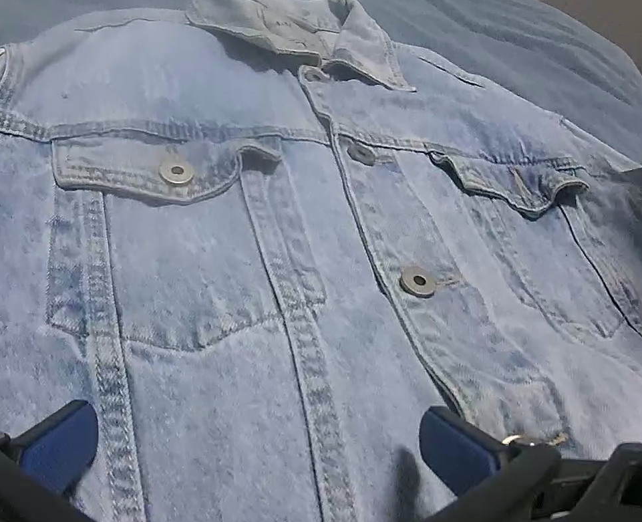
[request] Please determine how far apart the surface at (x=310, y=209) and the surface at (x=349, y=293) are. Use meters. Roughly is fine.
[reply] 0.06 meters
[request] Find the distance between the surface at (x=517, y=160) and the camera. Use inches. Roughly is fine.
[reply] 14 inches
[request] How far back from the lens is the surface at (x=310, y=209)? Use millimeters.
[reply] 257 millimeters
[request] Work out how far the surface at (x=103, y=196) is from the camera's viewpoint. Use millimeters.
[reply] 218 millimeters
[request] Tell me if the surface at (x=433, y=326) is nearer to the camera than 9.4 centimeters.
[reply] no
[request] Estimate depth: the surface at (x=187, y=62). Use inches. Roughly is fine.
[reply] 13 inches
